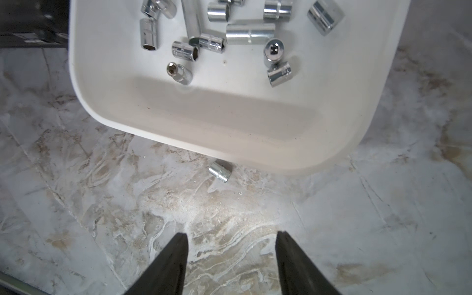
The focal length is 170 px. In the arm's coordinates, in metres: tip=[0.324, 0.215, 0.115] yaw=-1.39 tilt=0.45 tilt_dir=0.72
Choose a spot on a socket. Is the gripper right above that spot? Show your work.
Socket: pixel (221, 170)
Spot straight below the gripper: (254, 186)
Gap right in the picture ≈ -0.036 m
Gap up in the picture ≈ 0.018 m
Picture right, in the arm's axes = (cos(yaw), sin(yaw)) = (cos(-1.39), sin(-1.39)) = (0.180, -0.984)
Picture up, in the arm's axes = (-sin(yaw), cos(yaw)) = (0.984, 0.180)
Move = gap right * picture right + gap up * picture up = -0.036 * (0.180, -0.984) + 0.018 * (0.984, 0.180) = (0.011, 0.039) m
Goal = tip + move = (0.324, 0.215) + (0.011, 0.039) = (0.335, 0.254) m
Distance to move = sqrt(0.011^2 + 0.039^2) = 0.041 m
Lined up (within 0.02 m)? 0.041 >= 0.02, so no
